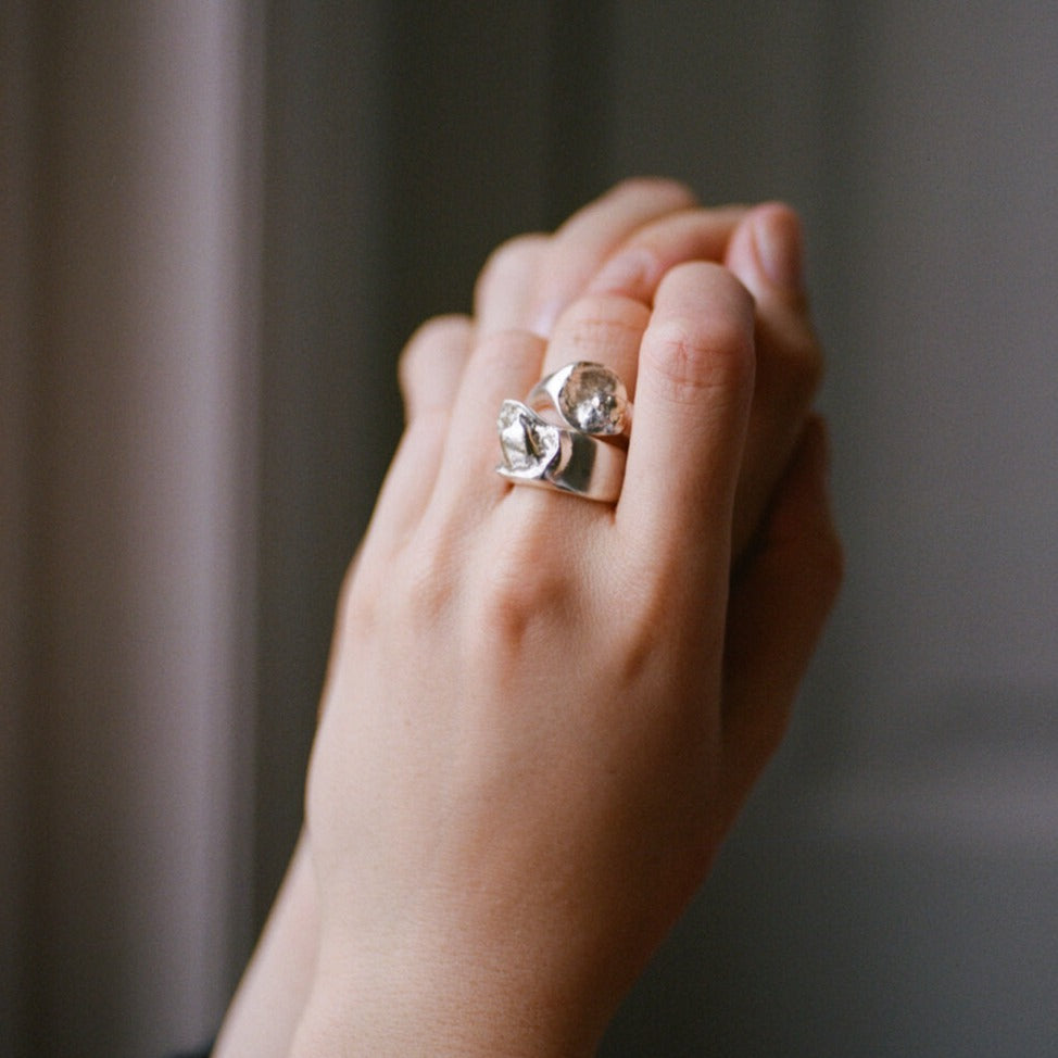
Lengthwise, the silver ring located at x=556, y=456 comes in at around 2.2 centimetres.
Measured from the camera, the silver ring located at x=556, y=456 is 24.0 centimetres away.
